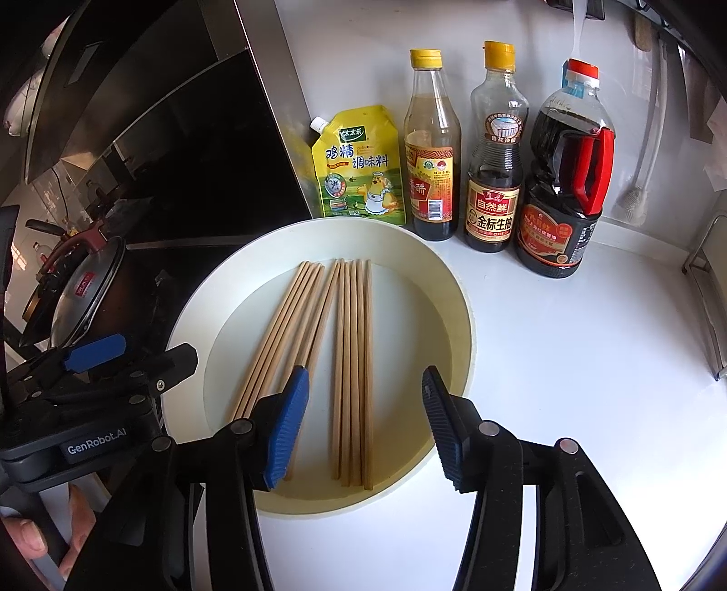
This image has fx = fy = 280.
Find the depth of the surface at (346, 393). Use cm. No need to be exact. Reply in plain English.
It's about 23 centimeters away.
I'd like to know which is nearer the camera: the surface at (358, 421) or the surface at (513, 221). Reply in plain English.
Going with the surface at (358, 421).
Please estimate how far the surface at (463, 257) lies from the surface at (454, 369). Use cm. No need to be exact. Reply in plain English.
About 17 centimeters.
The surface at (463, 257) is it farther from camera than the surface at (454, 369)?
Yes
